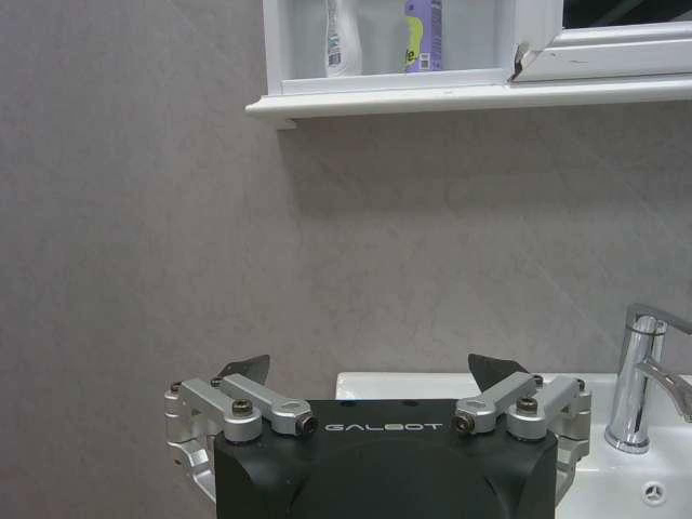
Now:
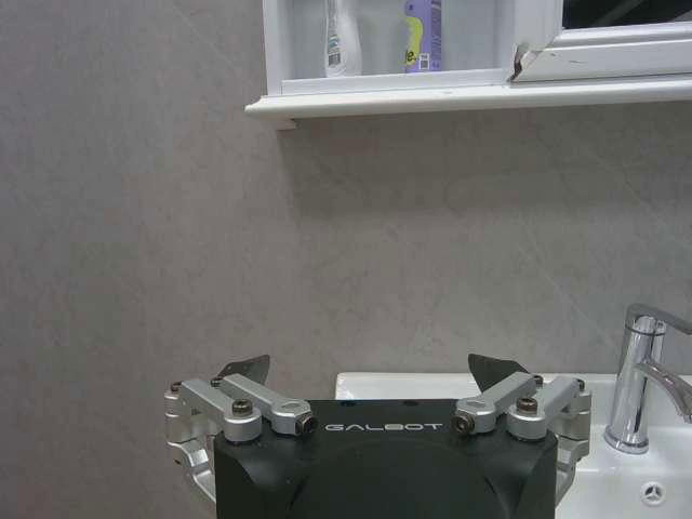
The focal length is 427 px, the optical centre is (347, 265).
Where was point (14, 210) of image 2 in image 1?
[14, 210]
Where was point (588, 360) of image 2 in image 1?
[588, 360]
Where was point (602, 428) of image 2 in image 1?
[602, 428]
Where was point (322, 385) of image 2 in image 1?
[322, 385]
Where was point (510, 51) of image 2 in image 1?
[511, 51]
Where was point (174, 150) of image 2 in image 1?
[174, 150]
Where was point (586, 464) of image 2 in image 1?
[586, 464]
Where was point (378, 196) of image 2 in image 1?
[379, 196]
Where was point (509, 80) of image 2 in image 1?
[510, 80]
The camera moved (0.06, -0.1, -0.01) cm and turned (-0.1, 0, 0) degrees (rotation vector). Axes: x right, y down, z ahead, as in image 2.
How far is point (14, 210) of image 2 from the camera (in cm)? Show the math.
In image 1: (14, 210)
Lens distortion: small
Corrected for the turn = (14, 210) rotated by (0.1, 0, 0) degrees = (14, 209)
Shift in y = 209 − 210 = -1 px, too small to triangulate
Depth ≈ 67.4 cm
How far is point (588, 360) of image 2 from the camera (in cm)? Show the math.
In image 1: (588, 360)
Lens distortion: small
Corrected for the turn = (588, 360) rotated by (0.1, 0, 0) degrees = (588, 359)
Shift in y = 359 − 360 = -1 px, too small to triangulate
Depth ≈ 62.0 cm
